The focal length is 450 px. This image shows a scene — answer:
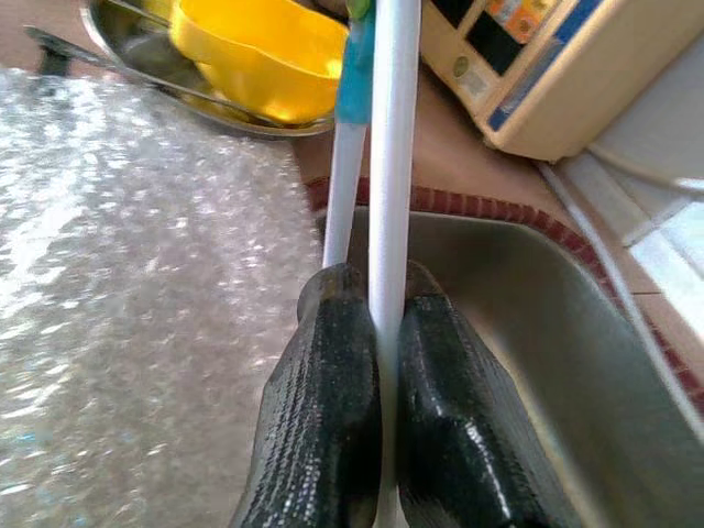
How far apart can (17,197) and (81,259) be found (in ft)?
0.124

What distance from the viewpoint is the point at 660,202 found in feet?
1.458

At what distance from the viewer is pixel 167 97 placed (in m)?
0.235

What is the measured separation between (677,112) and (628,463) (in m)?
0.340

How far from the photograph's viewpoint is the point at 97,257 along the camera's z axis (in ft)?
0.536

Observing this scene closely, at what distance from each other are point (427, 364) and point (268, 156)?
20.5 cm

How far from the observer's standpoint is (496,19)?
1.353 feet

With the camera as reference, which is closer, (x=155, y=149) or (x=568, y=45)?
(x=155, y=149)

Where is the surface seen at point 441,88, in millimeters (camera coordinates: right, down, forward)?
(107, -197, 509)

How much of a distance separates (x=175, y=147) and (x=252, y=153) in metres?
0.040

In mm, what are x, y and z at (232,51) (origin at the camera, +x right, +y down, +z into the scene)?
(-64, -112, 238)

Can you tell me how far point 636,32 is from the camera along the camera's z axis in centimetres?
35.6

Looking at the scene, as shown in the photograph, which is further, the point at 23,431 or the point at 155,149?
the point at 155,149

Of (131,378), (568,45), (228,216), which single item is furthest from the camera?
(568,45)

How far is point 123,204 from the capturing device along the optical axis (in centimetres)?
18.5

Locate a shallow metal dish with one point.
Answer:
(165, 77)

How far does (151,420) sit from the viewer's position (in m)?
0.135

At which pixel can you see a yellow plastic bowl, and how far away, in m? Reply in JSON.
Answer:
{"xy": [265, 55], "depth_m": 0.244}

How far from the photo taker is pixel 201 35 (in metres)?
0.231
